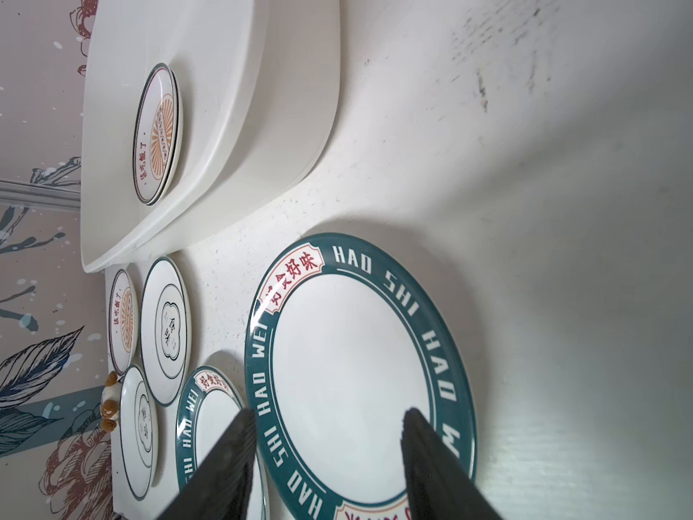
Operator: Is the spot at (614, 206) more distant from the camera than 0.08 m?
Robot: Yes.
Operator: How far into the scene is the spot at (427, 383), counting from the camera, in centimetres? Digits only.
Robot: 15.1
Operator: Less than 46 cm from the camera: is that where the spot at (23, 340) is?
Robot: No.
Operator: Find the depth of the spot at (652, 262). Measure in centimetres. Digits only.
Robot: 10.8
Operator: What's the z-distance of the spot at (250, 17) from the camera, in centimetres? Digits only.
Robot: 11.7
